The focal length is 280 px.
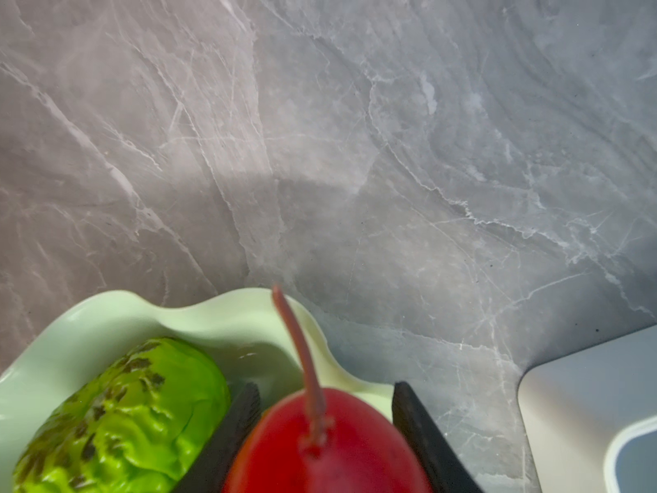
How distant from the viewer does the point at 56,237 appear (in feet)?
0.581

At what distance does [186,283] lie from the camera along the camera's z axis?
0.585 ft

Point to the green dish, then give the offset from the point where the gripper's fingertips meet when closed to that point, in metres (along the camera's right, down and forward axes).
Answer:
[76,333], offset (-0.107, -0.014, 0.024)

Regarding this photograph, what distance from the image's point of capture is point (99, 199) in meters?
0.176

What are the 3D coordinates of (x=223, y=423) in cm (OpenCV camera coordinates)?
(-2.7, 4.3, 7.4)

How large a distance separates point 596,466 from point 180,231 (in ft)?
0.813

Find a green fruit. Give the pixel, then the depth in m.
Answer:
(127, 418), 0.098 m

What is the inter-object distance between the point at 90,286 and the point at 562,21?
34.8 cm

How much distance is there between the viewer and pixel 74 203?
17.6 cm

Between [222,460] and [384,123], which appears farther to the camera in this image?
[384,123]

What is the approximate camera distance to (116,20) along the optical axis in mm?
173

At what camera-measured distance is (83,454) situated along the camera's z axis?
0.091m

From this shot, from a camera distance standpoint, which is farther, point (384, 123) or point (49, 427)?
point (384, 123)

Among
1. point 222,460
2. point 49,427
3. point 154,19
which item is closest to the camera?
point 222,460

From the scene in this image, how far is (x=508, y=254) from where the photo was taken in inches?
7.21

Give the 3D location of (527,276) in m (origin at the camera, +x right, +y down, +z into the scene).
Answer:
(0.134, 0.019, 0.184)

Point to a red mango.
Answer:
[332, 448]

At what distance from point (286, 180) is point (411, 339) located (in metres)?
0.127

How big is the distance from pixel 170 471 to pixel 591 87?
11.82 inches

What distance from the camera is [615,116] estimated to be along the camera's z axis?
181 mm
